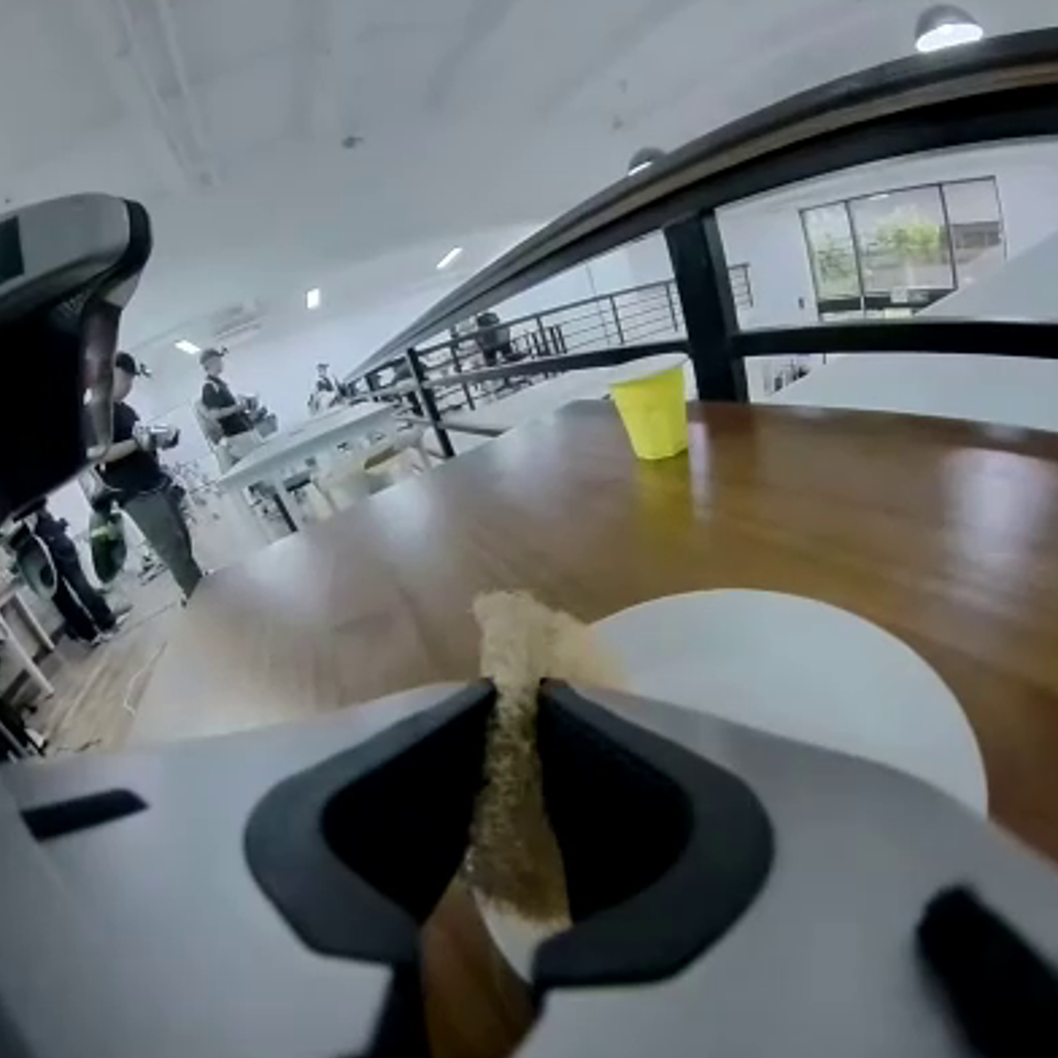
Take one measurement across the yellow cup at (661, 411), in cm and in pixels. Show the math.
True span: about 5.7 cm
Endpoints: (620, 415), (687, 410)
Span in the image = sqrt((687 - 620)^2 + (415 - 410)^2) = 67 px
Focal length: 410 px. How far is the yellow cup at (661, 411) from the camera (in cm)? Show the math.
Depth = focal length * true span / span in the image = 410 * 5.7 / 67 = 34.9 cm
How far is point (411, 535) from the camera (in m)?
0.355
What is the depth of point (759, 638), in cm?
13.6
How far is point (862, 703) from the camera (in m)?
0.096
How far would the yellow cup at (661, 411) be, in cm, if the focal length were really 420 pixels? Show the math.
Depth = focal length * true span / span in the image = 420 * 5.7 / 67 = 35.7 cm
